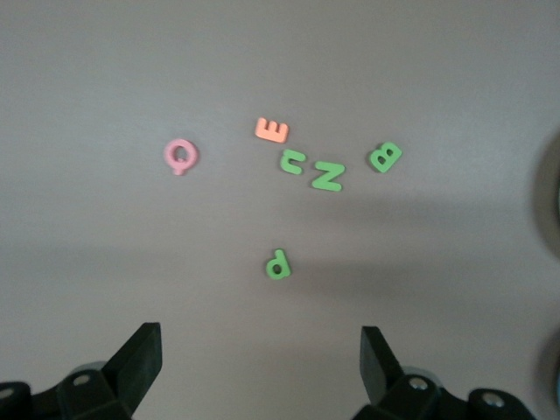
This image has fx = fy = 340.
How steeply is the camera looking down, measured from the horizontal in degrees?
83
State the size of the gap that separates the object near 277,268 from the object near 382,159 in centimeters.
13.8
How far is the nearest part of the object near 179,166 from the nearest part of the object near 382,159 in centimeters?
18.7
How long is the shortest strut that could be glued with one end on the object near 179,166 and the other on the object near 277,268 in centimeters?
13.1
